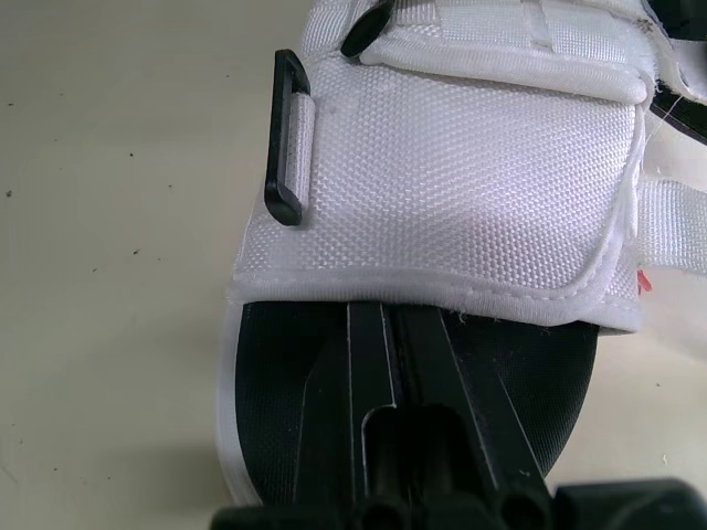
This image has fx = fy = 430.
How far is point 600,290 from where the picture was taken? Reply in plain English.

The camera sees point 600,290 at a depth of 9 cm.

Please report the distance between the lens and point 261,486. Reply in plain English.

In this image, the depth of point 261,486 is roughly 9 cm.

Camera distance of point 164,463? Reply in plain English.

From the lens, point 164,463 is about 10 cm away.

Point 628,267 is how far from the camera? Reply in plain English.

From where the picture was taken, point 628,267 is about 10 cm away.

Between point 557,387 and point 653,423, which is further from where the shot was taken? Reply in plain English.

Ranking point 653,423 and point 557,387 by depth, the farther comes out as point 653,423.

At what distance from the camera does point 255,414 appear? Reply in plain English.

From the lens, point 255,414 is about 10 cm away.

what's the real distance point 600,290 to point 255,414
Reply in plain English.

Going straight from point 600,290 to point 255,414 covers 8 cm.

